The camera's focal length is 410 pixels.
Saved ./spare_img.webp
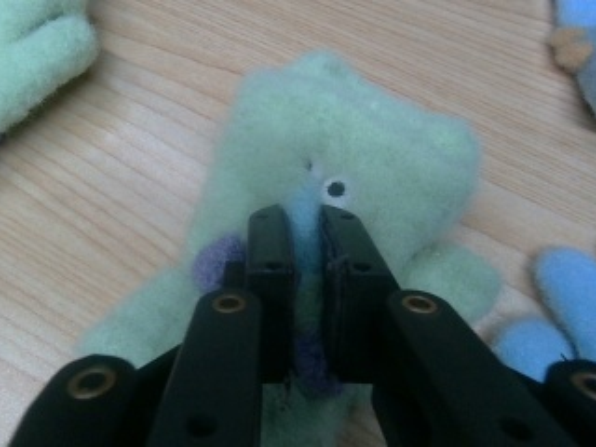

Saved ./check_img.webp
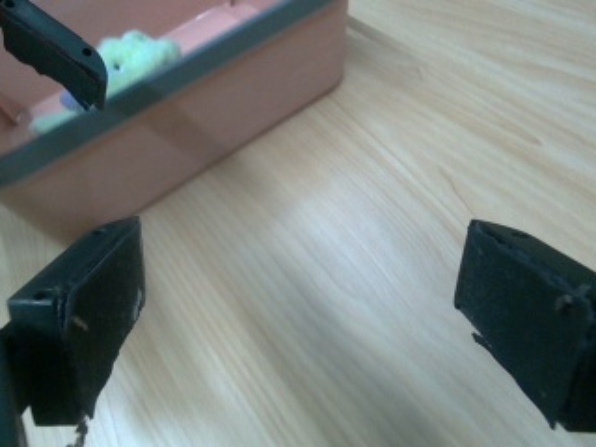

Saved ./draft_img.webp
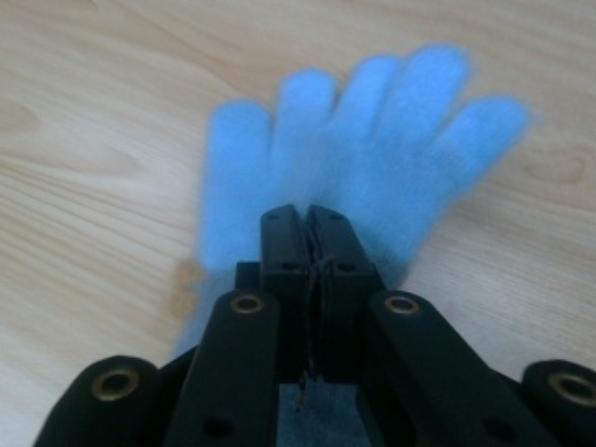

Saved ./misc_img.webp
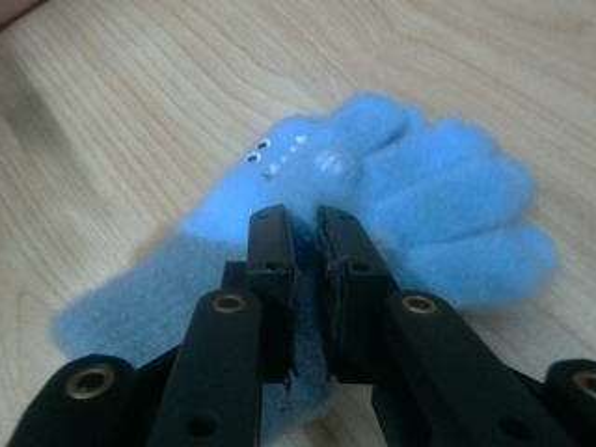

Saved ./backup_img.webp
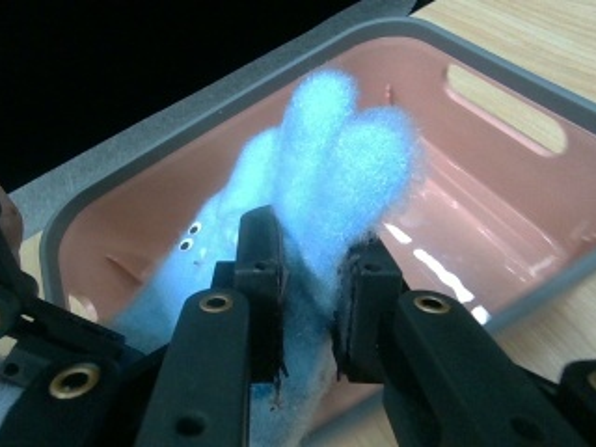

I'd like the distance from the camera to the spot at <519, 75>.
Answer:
20.8 cm
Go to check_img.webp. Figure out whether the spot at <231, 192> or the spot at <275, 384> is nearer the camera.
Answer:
the spot at <275, 384>
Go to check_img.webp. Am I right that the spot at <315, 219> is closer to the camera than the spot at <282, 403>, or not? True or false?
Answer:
false
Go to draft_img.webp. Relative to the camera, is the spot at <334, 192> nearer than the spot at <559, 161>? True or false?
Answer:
true
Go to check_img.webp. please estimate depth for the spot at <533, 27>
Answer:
32.3 cm
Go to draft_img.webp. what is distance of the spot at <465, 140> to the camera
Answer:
13.8 cm
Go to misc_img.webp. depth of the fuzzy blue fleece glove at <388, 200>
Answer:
10.3 cm
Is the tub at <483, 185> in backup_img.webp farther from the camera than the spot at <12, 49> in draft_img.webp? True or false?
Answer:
true
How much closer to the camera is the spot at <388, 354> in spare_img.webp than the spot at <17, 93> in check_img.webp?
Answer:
24.8 cm
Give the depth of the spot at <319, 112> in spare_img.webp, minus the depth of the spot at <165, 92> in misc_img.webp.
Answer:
-7.4 cm
